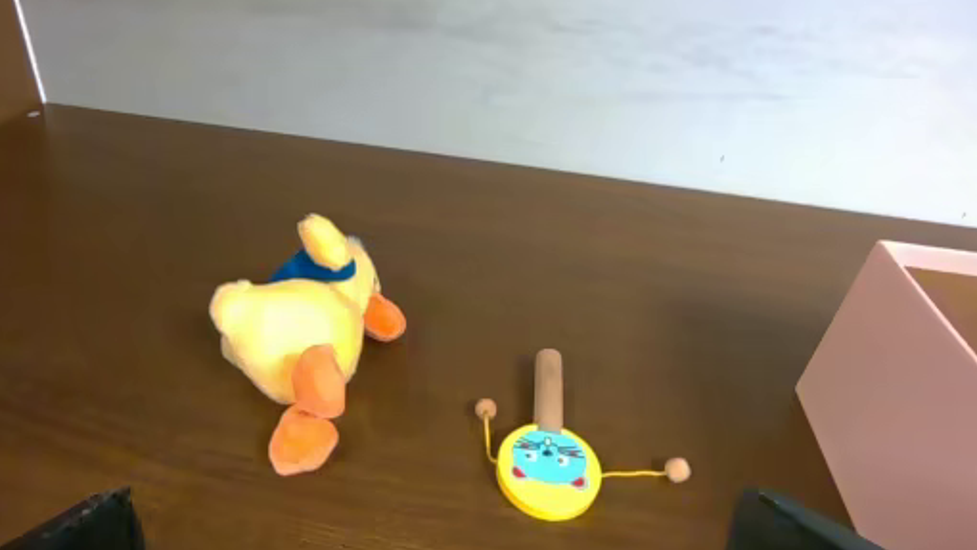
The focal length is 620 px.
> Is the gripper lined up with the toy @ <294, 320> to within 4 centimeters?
No.
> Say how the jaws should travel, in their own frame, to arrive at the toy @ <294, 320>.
7.1 centimeters left, 7.0 centimeters down, 19.9 centimeters forward.
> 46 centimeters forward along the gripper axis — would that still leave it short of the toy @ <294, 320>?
No.
